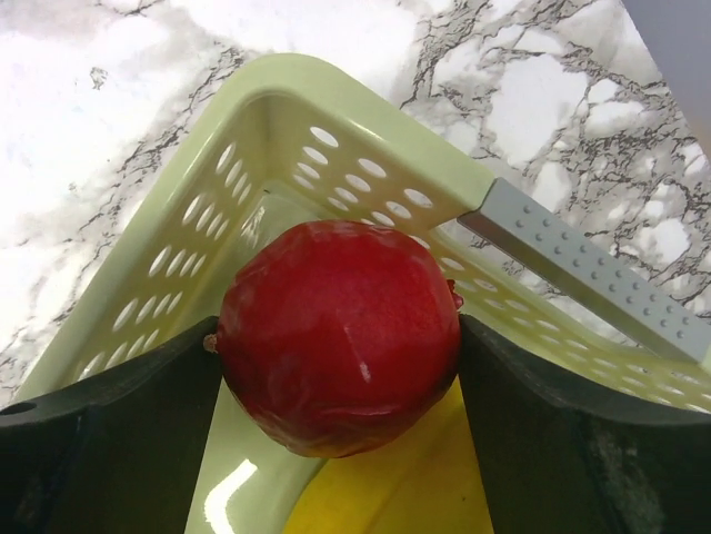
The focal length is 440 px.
Question: Is the spot at (216, 363) in front of the round red fruit at (339, 334), as seen from the camera?
Answer: No.

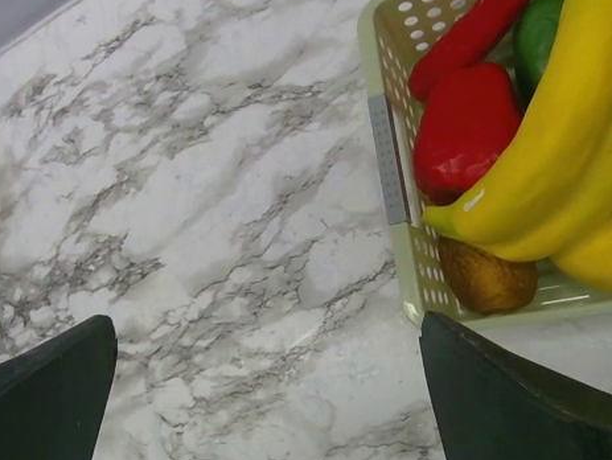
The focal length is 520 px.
Question: Is the red pepper at (464, 127) in front of the spot at (280, 168), as seen from the camera?
Answer: Yes.

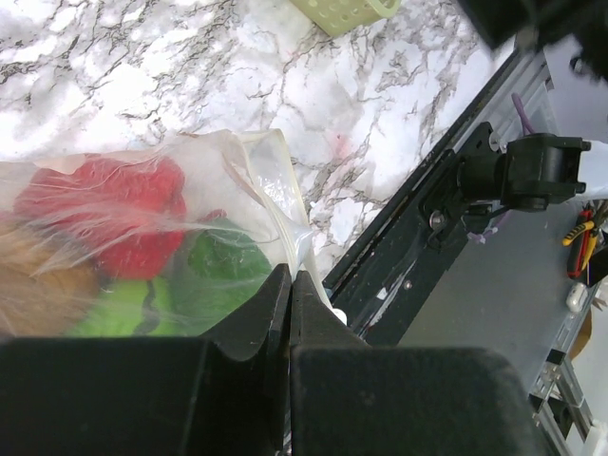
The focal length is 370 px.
Question: Is the spot at (536, 246) in front of the spot at (66, 64), as seen from the camera?
Answer: No.

